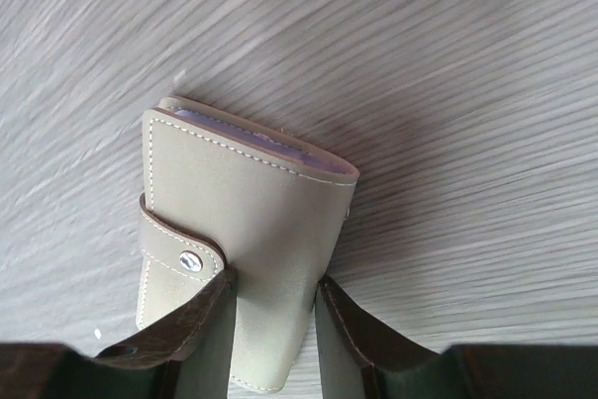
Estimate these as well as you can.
Question: how much do we shift the wrist sideways to center the fingers on the card holder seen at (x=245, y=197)
Answer: left by 1.0 cm

